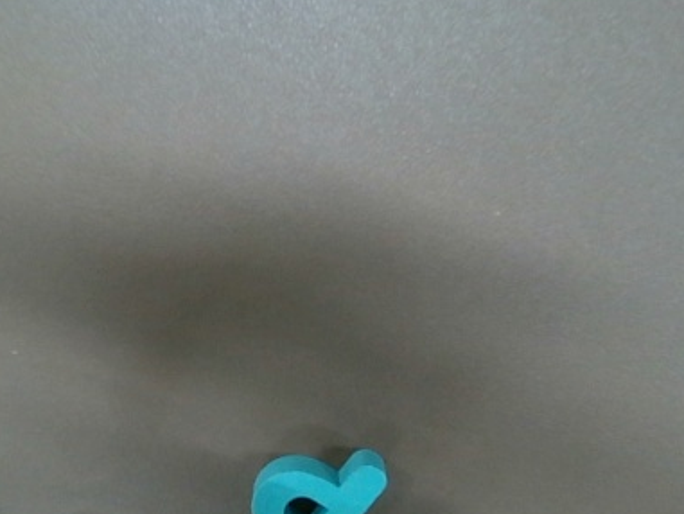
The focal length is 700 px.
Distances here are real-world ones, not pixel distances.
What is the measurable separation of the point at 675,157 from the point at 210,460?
127mm

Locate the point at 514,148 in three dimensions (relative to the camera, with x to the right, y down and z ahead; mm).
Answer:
(37, -23, 159)

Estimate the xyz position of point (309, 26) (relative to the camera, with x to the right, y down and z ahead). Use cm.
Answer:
(-0.7, -4.8, 14.9)

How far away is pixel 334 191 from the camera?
0.515 feet

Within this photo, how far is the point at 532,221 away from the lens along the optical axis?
163mm

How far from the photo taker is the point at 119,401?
16.2cm

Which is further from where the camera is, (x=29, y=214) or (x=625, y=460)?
(x=625, y=460)

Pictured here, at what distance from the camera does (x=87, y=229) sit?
153mm

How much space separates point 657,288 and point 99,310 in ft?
0.425

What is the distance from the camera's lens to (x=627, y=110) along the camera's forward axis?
0.160 meters

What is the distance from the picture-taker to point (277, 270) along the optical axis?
159 mm

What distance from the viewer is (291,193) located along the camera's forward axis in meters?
0.156

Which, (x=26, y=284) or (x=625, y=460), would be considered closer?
(x=26, y=284)

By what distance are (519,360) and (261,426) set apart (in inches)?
2.52

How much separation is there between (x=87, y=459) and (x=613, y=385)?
13.0 centimetres

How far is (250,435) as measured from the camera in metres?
0.167

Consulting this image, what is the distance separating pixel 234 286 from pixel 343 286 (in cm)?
2.5

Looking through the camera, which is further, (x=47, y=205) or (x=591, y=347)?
(x=591, y=347)

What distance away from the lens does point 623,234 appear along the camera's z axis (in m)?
0.166

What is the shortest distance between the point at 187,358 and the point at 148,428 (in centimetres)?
2.1

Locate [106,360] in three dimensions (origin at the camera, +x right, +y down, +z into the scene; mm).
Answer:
(-56, 24, 159)
